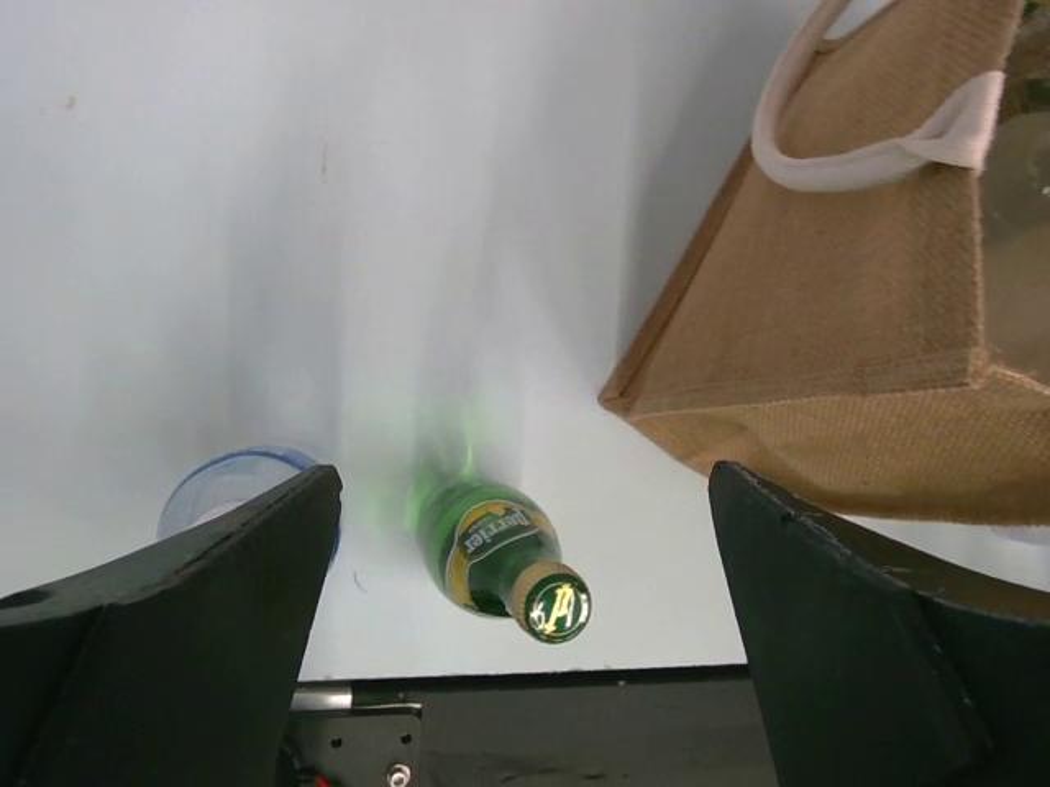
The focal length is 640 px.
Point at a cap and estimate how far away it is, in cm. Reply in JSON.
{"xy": [548, 597], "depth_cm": 22.7}
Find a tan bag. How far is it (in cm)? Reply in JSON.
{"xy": [814, 351], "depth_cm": 26.8}
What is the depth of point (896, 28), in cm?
27.9
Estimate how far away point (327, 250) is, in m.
0.392
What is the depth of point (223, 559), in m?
0.094
